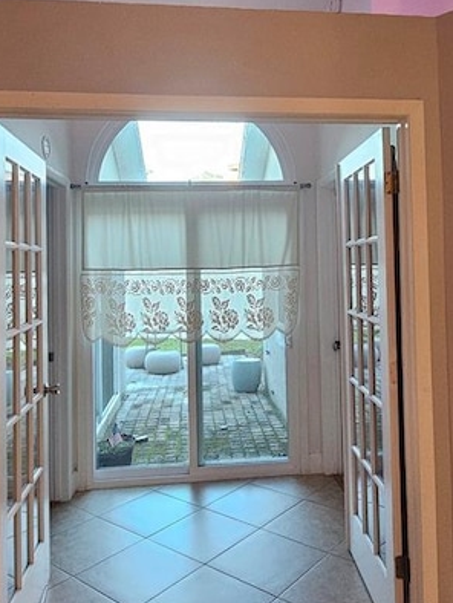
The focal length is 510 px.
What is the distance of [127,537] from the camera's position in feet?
10.2

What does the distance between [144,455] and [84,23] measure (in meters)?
3.10

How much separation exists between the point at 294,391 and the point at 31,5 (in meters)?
2.93

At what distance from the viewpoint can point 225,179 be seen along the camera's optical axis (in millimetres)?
3522

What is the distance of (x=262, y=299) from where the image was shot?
357 centimetres

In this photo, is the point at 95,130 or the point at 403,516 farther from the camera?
the point at 95,130

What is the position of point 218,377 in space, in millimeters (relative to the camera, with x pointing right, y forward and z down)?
(-39, 3953, 535)

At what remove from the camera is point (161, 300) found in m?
3.54

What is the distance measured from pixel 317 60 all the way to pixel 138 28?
0.64 meters

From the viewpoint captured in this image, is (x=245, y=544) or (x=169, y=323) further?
(x=169, y=323)

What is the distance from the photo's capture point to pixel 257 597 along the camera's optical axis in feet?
8.17

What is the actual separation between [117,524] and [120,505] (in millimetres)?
253

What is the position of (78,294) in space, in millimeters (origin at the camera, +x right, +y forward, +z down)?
(-976, 3548, -83)

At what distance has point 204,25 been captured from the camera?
5.60 ft

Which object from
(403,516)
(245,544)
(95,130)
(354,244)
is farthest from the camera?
(95,130)

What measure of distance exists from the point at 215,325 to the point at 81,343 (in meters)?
0.93

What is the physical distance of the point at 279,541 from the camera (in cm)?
294

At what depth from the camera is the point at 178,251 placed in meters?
3.52

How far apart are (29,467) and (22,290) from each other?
0.78 meters

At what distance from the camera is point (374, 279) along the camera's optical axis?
213cm

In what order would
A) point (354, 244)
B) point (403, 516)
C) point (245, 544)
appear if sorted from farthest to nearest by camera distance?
point (245, 544) > point (354, 244) > point (403, 516)

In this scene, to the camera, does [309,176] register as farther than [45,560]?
Yes

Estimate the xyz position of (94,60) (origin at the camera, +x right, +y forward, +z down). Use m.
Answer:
(-0.45, 1.70, -0.84)
